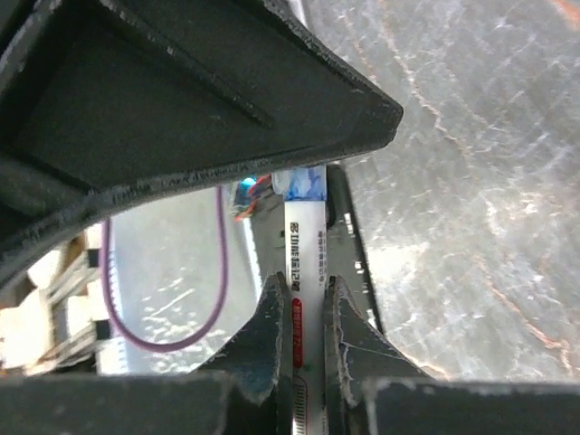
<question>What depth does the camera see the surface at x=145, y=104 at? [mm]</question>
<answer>107 mm</answer>
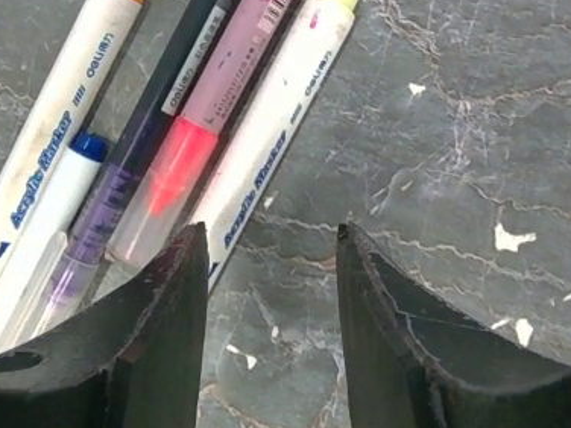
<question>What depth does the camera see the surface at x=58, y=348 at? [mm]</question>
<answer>79 mm</answer>
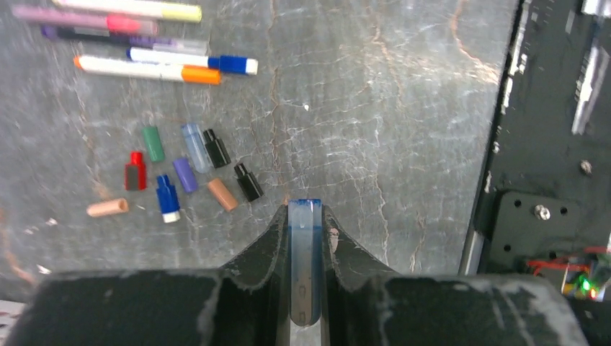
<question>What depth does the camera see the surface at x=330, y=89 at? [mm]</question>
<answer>267 mm</answer>
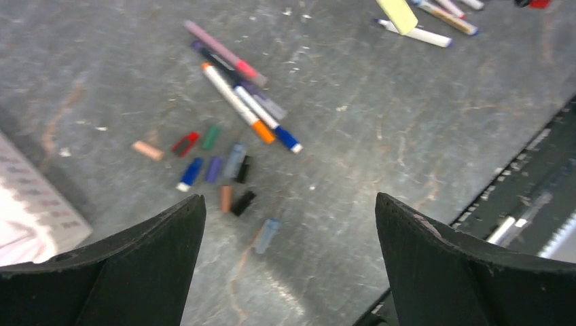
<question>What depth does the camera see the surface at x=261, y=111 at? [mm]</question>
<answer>355 mm</answer>
